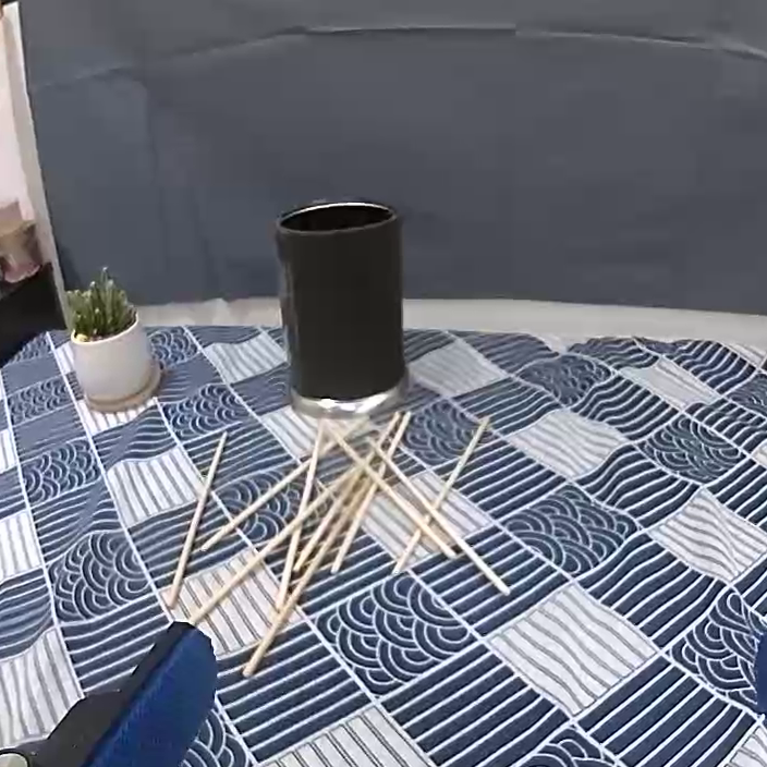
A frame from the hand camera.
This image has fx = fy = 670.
> Which is wider when you consider the real objects, the small potted succulent or the black cylindrical holder seen at (342, 307)?
black cylindrical holder
> In the photo, does the black cylindrical holder seen at (342, 307) lie right or left of the small potted succulent?
right
